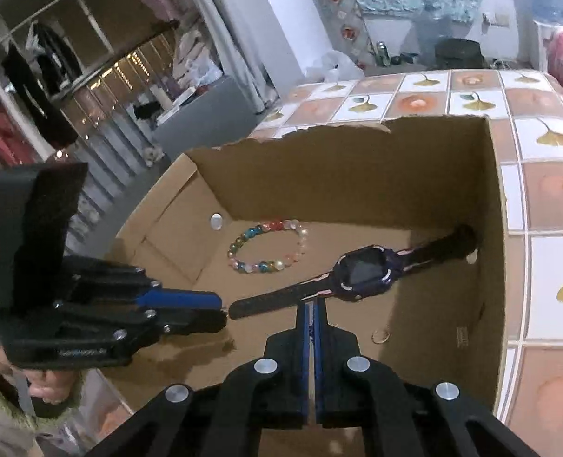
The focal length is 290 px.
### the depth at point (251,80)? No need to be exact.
approx. 174 centimetres

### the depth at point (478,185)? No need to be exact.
approx. 17 centimetres

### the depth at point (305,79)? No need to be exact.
approx. 169 centimetres

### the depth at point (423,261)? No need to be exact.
approx. 21 centimetres

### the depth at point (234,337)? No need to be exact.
approx. 25 centimetres

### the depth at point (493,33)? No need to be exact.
approx. 111 centimetres

